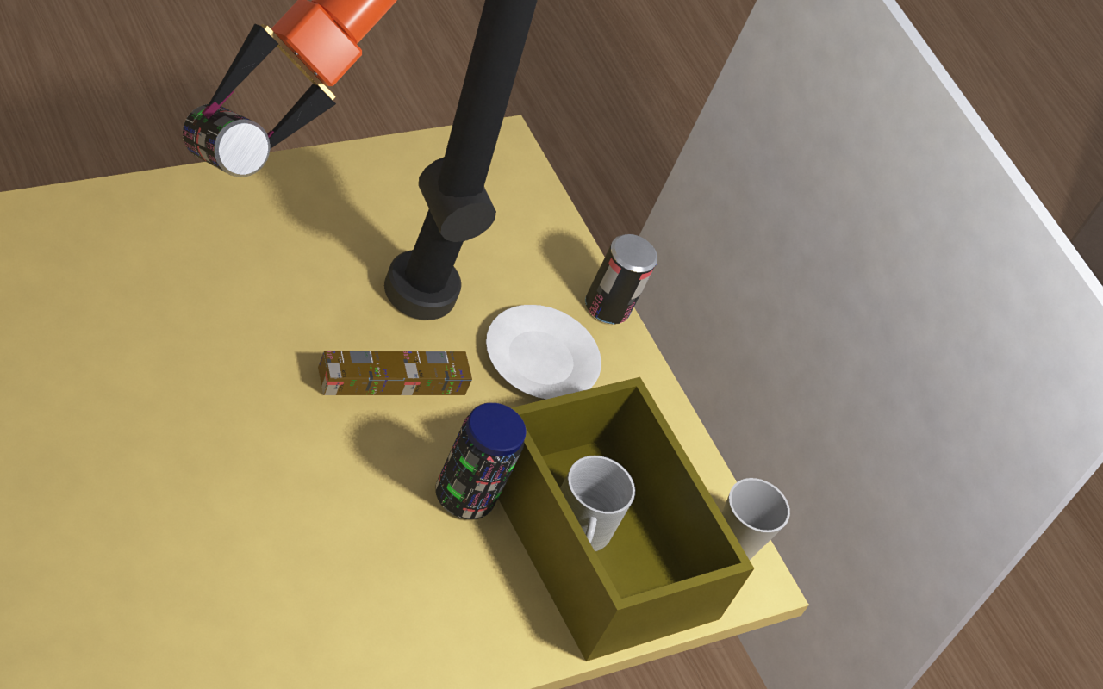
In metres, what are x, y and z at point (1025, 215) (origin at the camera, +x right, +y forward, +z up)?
(0.617, 2.806, 0.168)

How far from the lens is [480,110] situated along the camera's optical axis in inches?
101.53

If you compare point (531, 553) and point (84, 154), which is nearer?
point (531, 553)

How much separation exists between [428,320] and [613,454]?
304 millimetres

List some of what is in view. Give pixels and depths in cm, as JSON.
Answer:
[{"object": "jar", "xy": [481, 461], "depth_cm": 258.3}, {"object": "cup", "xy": [755, 513], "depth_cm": 276.9}]

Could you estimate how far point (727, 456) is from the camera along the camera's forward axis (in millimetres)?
3511

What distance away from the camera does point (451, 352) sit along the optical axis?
279.1cm

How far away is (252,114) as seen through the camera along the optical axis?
3993mm

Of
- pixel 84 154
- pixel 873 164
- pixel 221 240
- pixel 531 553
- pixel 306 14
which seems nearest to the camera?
pixel 306 14

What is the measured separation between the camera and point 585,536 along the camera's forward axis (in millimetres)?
2566

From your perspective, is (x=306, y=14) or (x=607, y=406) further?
(x=607, y=406)

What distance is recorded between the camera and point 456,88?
420.1cm

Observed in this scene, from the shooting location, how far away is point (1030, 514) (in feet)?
9.525

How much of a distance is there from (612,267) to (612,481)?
325 mm

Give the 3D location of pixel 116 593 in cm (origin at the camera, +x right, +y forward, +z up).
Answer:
(-49.8, 246.7, -28.6)

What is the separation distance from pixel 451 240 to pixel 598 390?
0.879ft

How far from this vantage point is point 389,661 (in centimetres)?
252.0

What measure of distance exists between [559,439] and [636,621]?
0.971 feet
